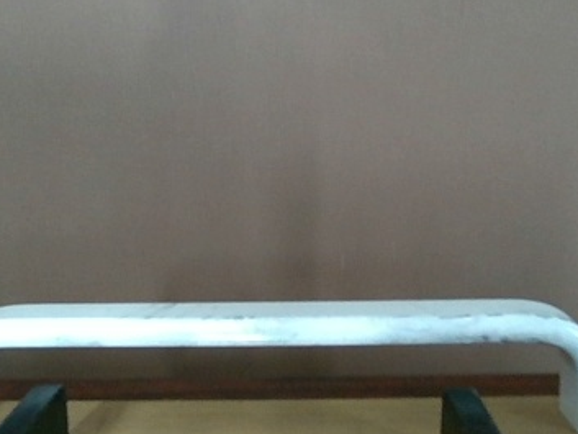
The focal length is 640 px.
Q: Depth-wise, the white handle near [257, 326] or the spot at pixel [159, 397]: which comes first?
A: From the camera's viewpoint, the closer of the white handle near [257, 326] and the spot at pixel [159, 397] is the white handle near [257, 326].
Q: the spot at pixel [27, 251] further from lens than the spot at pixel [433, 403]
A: Yes
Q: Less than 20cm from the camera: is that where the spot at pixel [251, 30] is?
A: No
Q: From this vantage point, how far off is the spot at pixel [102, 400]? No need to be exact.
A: In camera coordinates, the spot at pixel [102, 400] has a depth of 19cm.
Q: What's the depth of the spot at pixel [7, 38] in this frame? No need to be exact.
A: Measured from the camera, the spot at pixel [7, 38] is 28cm away.
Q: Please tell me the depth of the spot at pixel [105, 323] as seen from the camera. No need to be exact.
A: The spot at pixel [105, 323] is at a depth of 17cm.
